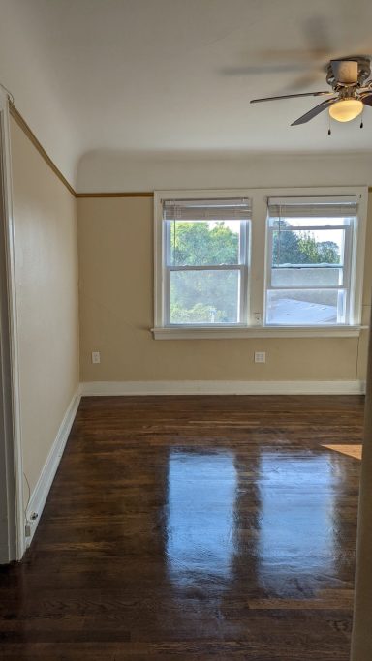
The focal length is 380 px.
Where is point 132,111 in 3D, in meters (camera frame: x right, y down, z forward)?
(-0.39, -1.60, 2.75)

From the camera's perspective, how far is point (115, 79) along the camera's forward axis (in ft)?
7.53

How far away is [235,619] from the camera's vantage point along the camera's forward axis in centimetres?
145

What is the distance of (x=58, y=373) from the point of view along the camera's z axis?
2889 mm

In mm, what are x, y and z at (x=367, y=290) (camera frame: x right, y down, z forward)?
(1930, -422, 4012)

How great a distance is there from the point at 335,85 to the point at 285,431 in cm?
248

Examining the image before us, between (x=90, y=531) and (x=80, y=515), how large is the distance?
16 cm

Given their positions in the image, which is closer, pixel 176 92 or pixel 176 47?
pixel 176 47

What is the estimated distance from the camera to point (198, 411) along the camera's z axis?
3625 mm

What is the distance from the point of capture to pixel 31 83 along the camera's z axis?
6.61 ft

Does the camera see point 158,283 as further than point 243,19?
Yes

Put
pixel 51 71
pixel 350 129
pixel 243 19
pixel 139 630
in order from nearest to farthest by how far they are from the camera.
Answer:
pixel 139 630 < pixel 243 19 < pixel 51 71 < pixel 350 129

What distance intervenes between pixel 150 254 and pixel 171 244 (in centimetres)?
25

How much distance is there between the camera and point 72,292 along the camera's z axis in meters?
3.63

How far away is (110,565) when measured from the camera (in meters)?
1.72

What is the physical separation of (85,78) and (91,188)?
1612 mm

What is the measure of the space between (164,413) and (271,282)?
1.79m

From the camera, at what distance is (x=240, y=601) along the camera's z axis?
5.02 feet

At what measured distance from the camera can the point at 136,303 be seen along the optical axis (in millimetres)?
4039

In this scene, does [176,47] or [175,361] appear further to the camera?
[175,361]

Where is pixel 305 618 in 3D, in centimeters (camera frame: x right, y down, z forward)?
(46, 111, 146)

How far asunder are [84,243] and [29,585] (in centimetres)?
309

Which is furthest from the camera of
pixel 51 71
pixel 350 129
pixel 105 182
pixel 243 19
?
pixel 105 182
